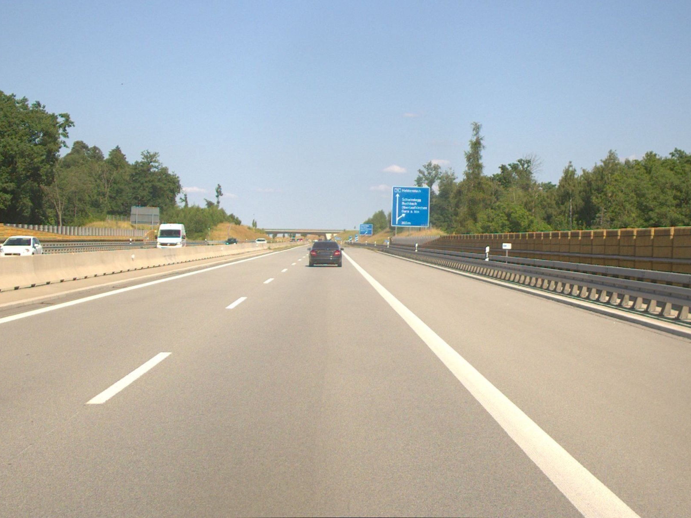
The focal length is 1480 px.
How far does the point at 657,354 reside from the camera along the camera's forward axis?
1941cm

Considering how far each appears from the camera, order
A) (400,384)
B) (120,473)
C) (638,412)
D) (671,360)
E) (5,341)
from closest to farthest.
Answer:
(120,473) → (638,412) → (400,384) → (671,360) → (5,341)

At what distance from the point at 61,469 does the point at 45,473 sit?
0.19 metres

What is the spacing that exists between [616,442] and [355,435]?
1.98m

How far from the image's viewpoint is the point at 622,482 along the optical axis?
927 centimetres

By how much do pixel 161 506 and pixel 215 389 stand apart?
6342 mm

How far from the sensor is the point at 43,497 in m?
8.63

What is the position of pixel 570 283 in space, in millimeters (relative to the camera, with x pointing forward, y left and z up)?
(41256, -6265, -689)

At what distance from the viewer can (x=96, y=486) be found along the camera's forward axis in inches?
353

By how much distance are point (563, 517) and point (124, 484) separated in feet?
9.07

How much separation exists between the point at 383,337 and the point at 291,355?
140 inches

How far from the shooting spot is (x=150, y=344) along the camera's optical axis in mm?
20483

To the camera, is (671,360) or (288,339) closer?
(671,360)

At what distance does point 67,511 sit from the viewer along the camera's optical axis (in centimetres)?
825

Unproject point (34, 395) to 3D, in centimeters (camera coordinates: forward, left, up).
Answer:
(1400, 294, -128)

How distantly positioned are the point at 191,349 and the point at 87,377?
3.90 meters

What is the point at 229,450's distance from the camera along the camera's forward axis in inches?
414

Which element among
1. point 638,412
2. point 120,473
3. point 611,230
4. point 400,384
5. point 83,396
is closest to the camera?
point 120,473

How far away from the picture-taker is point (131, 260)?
5406cm

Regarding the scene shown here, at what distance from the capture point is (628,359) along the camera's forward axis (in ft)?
61.4

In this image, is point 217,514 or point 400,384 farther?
point 400,384

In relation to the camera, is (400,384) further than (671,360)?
No

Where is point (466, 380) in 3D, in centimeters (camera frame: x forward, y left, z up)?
(1581, -129, -129)
